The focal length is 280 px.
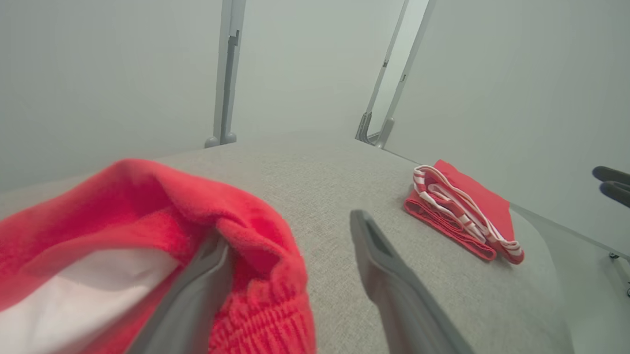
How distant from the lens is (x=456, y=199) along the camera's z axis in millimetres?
349

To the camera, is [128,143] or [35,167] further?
[128,143]

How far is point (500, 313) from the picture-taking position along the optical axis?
25.9 centimetres

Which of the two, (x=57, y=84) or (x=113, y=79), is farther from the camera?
(x=113, y=79)

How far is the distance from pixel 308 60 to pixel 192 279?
0.998m

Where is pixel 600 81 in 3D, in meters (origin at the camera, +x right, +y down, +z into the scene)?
(1.097, -0.369, 1.113)

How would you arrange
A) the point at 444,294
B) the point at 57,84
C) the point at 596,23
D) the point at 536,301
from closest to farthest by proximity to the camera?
the point at 444,294 < the point at 536,301 < the point at 57,84 < the point at 596,23

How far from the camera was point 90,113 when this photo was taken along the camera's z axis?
50.0 cm

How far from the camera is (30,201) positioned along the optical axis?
218mm

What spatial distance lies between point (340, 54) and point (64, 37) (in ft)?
2.929

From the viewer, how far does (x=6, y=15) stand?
1.179ft

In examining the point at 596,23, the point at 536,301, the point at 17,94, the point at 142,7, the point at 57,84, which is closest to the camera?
the point at 536,301

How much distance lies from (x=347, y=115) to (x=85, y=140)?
3.680ft

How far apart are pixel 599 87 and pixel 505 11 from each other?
468 mm

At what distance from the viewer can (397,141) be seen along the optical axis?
155.7 centimetres

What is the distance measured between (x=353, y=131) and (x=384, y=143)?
0.183 metres

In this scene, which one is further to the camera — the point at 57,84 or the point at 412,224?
the point at 57,84

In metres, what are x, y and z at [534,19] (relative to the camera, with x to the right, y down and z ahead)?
(0.867, -0.627, 1.171)

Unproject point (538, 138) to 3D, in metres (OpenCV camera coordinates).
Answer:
(0.960, -0.166, 1.255)

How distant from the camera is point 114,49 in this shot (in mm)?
495

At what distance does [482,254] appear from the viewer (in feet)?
1.084

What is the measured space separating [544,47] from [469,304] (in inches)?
53.52

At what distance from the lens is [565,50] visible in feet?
3.749
